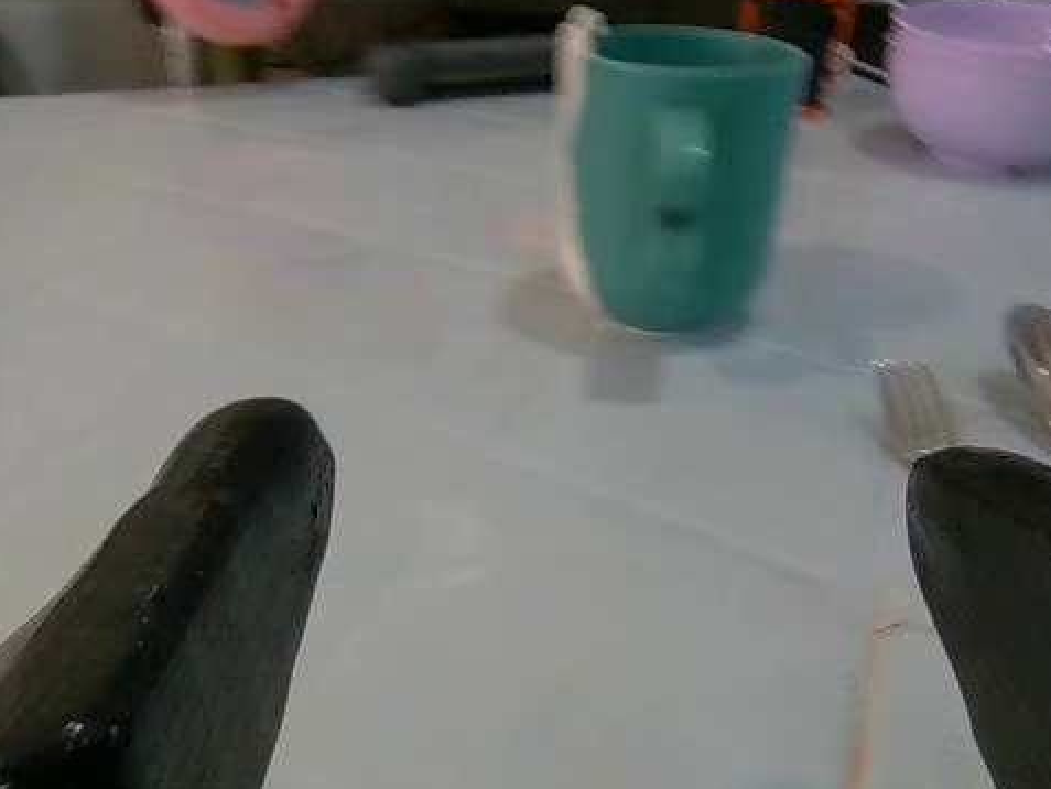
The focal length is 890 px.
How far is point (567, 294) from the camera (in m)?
0.343
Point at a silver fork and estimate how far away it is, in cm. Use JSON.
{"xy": [919, 428], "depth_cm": 26.8}
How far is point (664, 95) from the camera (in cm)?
25.6
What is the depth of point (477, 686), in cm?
18.0
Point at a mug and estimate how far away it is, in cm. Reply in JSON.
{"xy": [675, 113], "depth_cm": 25.6}
